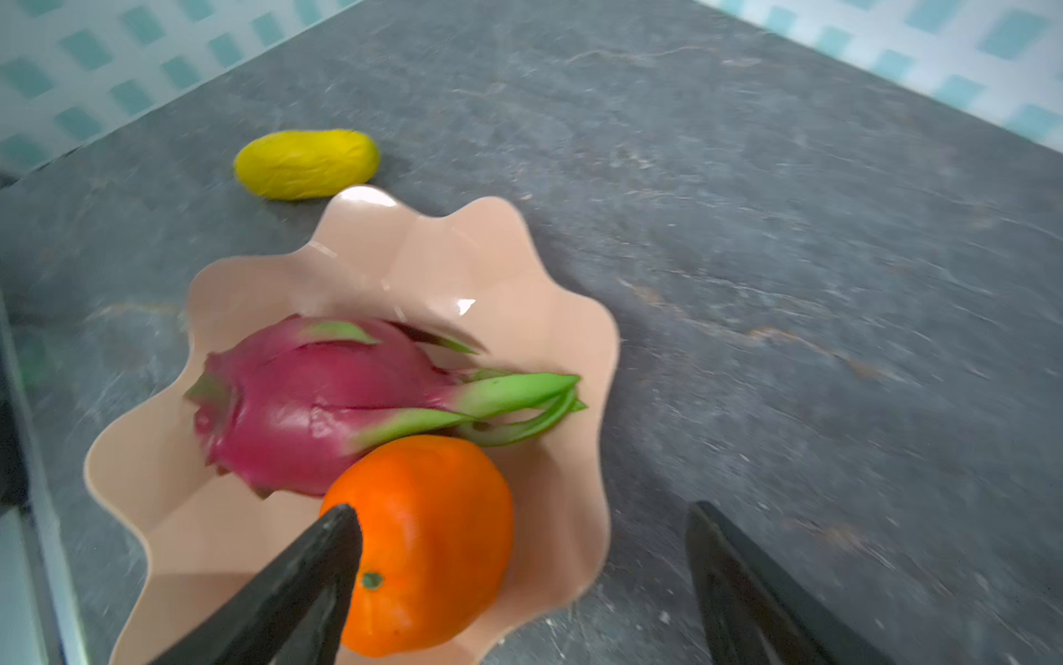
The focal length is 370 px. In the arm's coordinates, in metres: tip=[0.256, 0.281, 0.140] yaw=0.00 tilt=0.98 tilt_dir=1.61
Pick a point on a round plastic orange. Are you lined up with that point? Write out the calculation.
Round plastic orange: pixel (426, 490)
Going straight down, the gripper lands at: (530, 534)
Error right in the picture ≈ -0.035 m
Error up in the picture ≈ 0.013 m
Picture right, in the arm's axes = (cos(yaw), sin(yaw)) = (cos(0.00), sin(0.00)) = (1.000, 0.000)
Picture up, in the arm's axes = (-sin(yaw), cos(yaw)) = (0.000, 1.000)
Move = error right · picture right + error up · picture up = -0.035 · (1.000, 0.000) + 0.013 · (0.000, 1.000) = (-0.035, 0.013) m
New position = tip + move = (0.256, 0.281) + (-0.035, 0.013) = (0.221, 0.294) m
Distance to move = √((-0.035)² + 0.013²) = 0.037 m
Lined up (within 0.02 m)? 0.037 ≥ 0.02, so no
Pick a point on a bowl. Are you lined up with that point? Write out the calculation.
Bowl: pixel (452, 273)
Going straight down, the gripper lands at: (530, 534)
Error right in the picture ≈ -0.050 m
Error up in the picture ≈ 0.144 m
Picture right, in the arm's axes = (cos(yaw), sin(yaw)) = (cos(0.00), sin(0.00)) = (1.000, 0.000)
Picture up, in the arm's axes = (-sin(yaw), cos(yaw)) = (0.000, 1.000)
Move = error right · picture right + error up · picture up = -0.050 · (1.000, 0.000) + 0.144 · (0.000, 1.000) = (-0.050, 0.144) m
New position = tip + move = (0.256, 0.281) + (-0.050, 0.144) = (0.206, 0.425) m
Distance to move = √((-0.050)² + 0.144²) = 0.152 m
Lined up (within 0.02 m)? 0.152 ≥ 0.02, so no
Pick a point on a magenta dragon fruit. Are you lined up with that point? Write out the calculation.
Magenta dragon fruit: pixel (319, 389)
Going straight down, the gripper lands at: (530, 534)
Error right in the picture ≈ -0.090 m
Error up in the picture ≈ 0.053 m
Picture right, in the arm's axes = (cos(yaw), sin(yaw)) = (cos(0.00), sin(0.00)) = (1.000, 0.000)
Picture up, in the arm's axes = (-sin(yaw), cos(yaw)) = (0.000, 1.000)
Move = error right · picture right + error up · picture up = -0.090 · (1.000, 0.000) + 0.053 · (0.000, 1.000) = (-0.090, 0.053) m
New position = tip + move = (0.256, 0.281) + (-0.090, 0.053) = (0.166, 0.334) m
Distance to move = √((-0.090)² + 0.053²) = 0.104 m
Lined up (within 0.02 m)? 0.104 ≥ 0.02, so no
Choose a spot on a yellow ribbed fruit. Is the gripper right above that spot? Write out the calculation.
Yellow ribbed fruit: pixel (289, 164)
Going straight down, the gripper lands at: (530, 534)
Error right in the picture ≈ -0.190 m
Error up in the picture ≈ 0.248 m
Picture right, in the arm's axes = (cos(yaw), sin(yaw)) = (cos(0.00), sin(0.00)) = (1.000, 0.000)
Picture up, in the arm's axes = (-sin(yaw), cos(yaw)) = (0.000, 1.000)
Move = error right · picture right + error up · picture up = -0.190 · (1.000, 0.000) + 0.248 · (0.000, 1.000) = (-0.190, 0.248) m
New position = tip + move = (0.256, 0.281) + (-0.190, 0.248) = (0.066, 0.529) m
Distance to move = √((-0.190)² + 0.248²) = 0.312 m
Lined up (within 0.02 m)? 0.312 ≥ 0.02, so no
